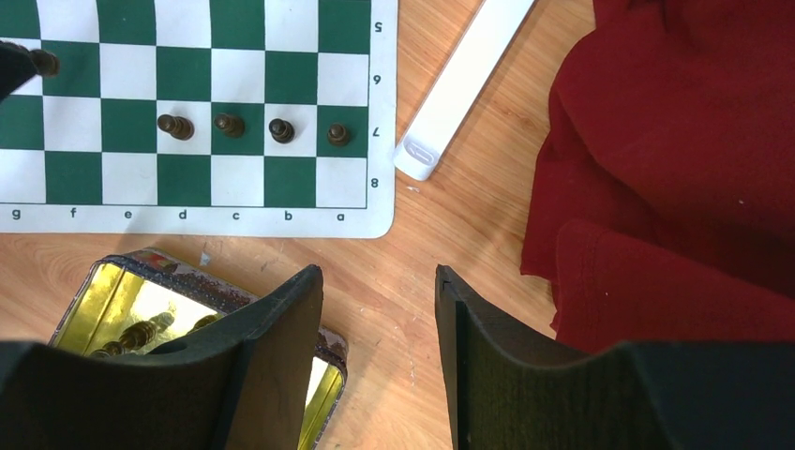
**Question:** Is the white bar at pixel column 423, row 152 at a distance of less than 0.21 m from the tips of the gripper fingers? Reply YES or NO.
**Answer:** YES.

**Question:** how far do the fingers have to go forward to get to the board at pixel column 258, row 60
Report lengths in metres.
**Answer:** 0.188

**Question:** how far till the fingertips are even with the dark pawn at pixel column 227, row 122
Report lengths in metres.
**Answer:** 0.137

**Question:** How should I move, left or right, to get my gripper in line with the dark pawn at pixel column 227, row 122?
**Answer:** left

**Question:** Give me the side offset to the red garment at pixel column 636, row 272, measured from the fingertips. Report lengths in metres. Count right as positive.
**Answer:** 0.099

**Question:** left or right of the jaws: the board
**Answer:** left

